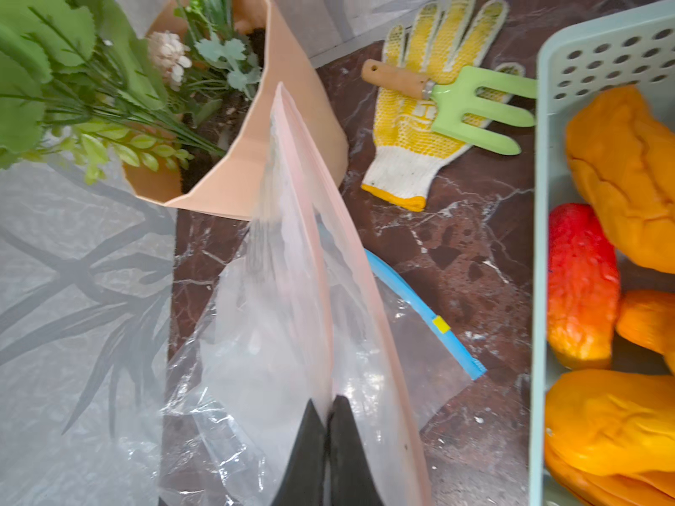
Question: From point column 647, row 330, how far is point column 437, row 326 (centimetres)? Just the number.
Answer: 14

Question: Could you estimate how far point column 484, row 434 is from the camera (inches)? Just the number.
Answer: 11

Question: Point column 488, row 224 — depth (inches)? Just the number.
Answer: 11

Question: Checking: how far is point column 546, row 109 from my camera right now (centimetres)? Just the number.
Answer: 21

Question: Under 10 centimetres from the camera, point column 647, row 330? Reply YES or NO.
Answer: NO

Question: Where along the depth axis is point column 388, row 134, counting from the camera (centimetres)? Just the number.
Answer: 34

